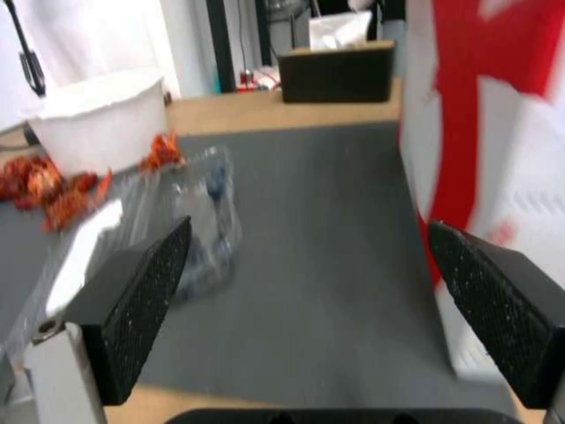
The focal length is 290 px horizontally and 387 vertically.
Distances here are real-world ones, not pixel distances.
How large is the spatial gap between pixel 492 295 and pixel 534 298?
0.039 feet

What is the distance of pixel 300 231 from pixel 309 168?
0.118 meters

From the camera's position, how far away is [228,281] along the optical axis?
0.868 feet

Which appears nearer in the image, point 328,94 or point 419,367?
point 419,367

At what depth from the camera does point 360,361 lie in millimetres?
192

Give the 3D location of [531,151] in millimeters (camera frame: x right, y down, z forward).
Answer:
(91, -18, 103)

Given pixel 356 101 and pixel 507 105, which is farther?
pixel 356 101

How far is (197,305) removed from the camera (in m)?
0.248

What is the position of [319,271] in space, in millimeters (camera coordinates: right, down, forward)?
(33, 37, 258)

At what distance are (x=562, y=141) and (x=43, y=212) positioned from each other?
0.545 m

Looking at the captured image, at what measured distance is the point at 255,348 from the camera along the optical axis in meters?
0.211

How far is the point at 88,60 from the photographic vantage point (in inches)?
31.86

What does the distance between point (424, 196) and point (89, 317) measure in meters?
0.219

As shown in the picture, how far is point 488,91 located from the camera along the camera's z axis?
124 mm

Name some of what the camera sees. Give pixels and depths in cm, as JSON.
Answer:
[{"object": "bag", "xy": [488, 118], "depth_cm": 12.5}, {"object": "container", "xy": [206, 224], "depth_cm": 32.2}]

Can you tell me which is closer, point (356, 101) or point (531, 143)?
point (531, 143)

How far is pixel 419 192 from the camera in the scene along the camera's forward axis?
23.0 centimetres

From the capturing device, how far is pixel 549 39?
0.092 metres
